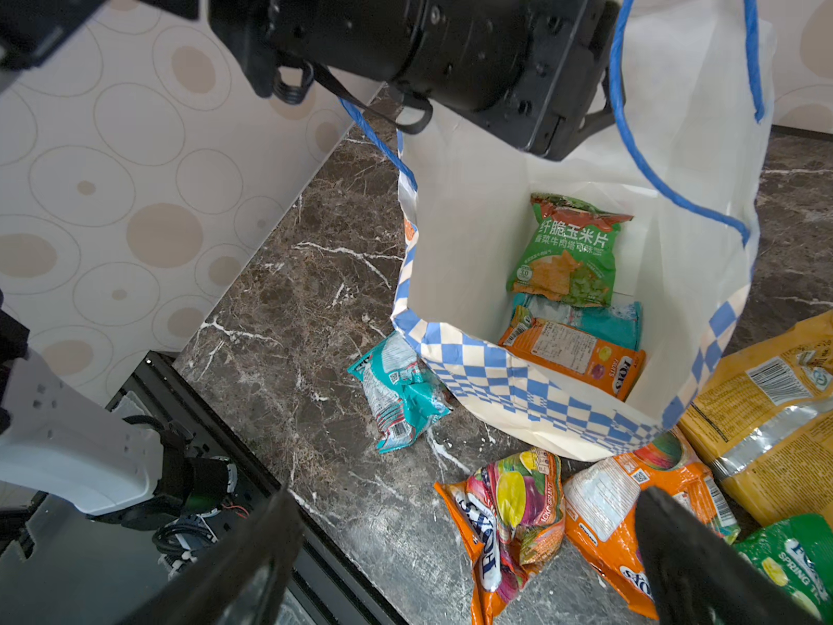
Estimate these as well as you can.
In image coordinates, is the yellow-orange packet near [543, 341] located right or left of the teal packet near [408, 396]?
right
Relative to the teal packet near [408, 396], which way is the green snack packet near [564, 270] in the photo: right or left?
right
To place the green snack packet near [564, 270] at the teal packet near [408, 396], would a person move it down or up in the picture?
down
